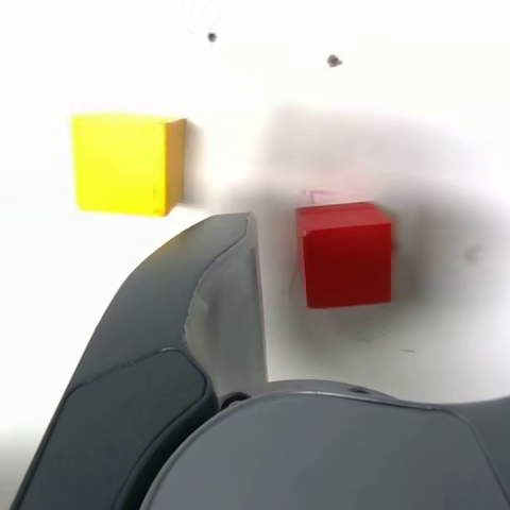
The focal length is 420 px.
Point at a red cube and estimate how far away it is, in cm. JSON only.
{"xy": [345, 238], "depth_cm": 19.1}
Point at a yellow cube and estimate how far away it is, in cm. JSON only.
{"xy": [129, 156], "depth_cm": 17.6}
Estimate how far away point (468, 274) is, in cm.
23.4
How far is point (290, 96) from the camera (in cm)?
20.1
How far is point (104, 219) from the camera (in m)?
0.227
